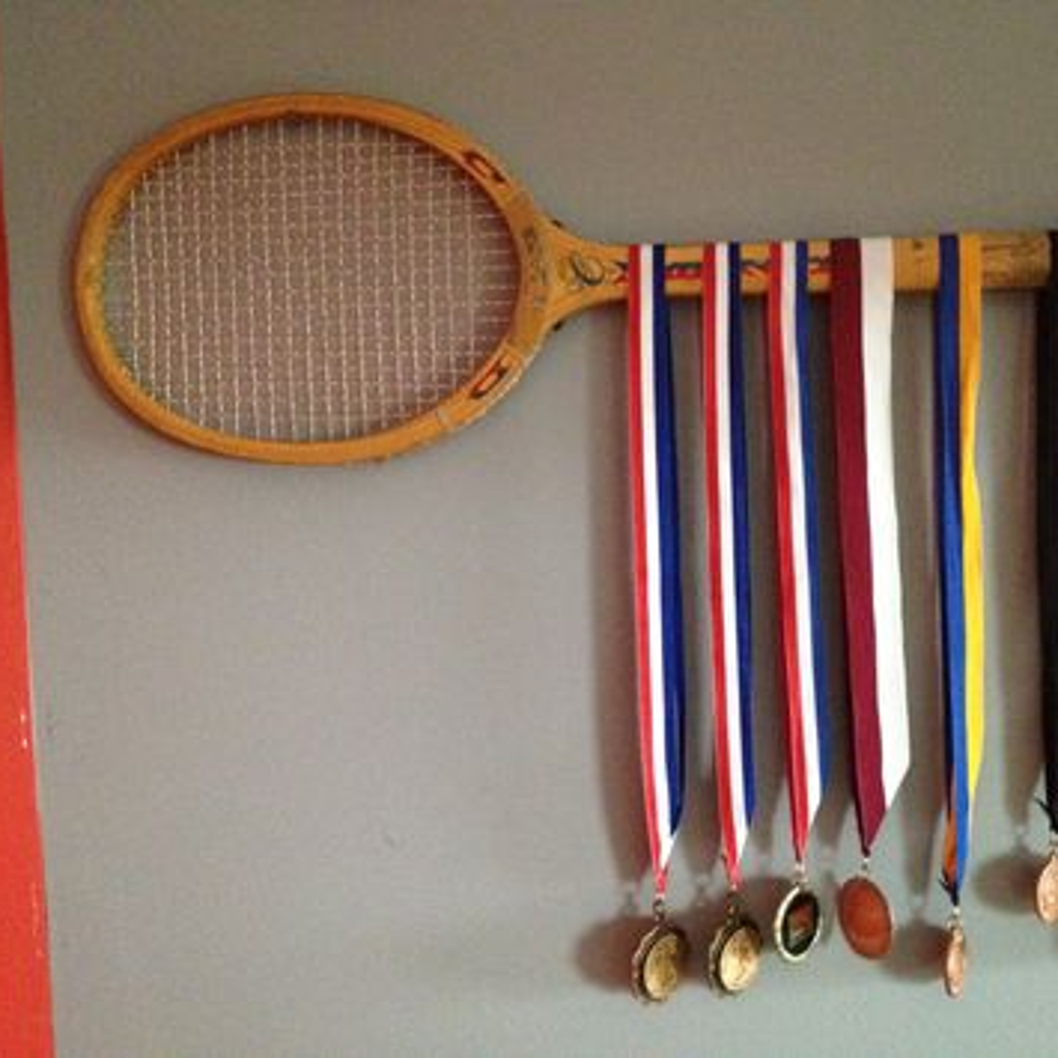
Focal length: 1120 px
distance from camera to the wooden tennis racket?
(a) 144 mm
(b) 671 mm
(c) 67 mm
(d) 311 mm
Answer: b
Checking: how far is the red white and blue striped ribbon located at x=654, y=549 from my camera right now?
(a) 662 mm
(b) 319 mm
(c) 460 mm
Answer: a
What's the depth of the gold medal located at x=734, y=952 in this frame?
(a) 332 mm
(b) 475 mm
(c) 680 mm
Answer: c
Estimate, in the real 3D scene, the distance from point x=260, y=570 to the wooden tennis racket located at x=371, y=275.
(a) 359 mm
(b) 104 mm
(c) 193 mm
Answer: c
